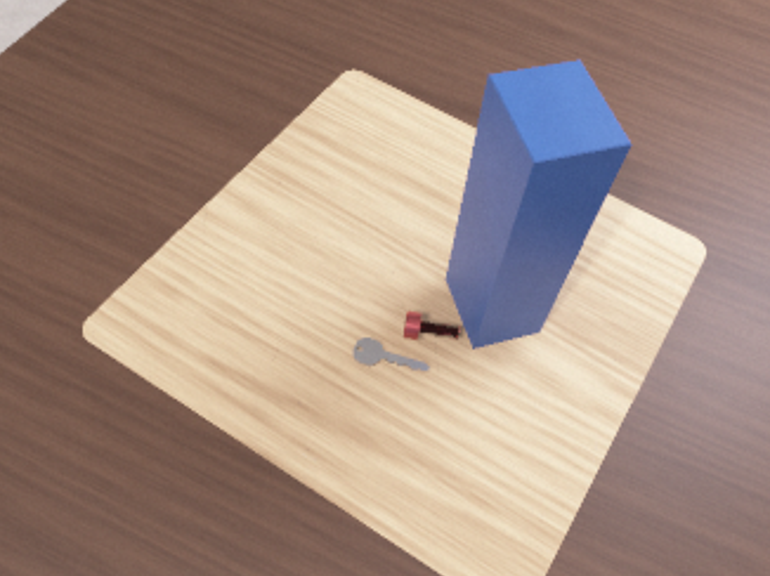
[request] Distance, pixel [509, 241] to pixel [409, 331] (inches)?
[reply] around 4.6 inches
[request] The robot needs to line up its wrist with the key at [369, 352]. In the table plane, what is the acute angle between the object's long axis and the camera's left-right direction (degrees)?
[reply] around 17 deg
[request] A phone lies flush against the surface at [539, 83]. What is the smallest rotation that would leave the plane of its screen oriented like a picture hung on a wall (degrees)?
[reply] around 90 deg
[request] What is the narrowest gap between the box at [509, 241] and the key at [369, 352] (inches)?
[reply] around 1.4 inches
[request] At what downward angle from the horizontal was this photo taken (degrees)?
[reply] around 57 deg
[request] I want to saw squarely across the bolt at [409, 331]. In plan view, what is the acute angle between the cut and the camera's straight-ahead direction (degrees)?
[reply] around 9 deg
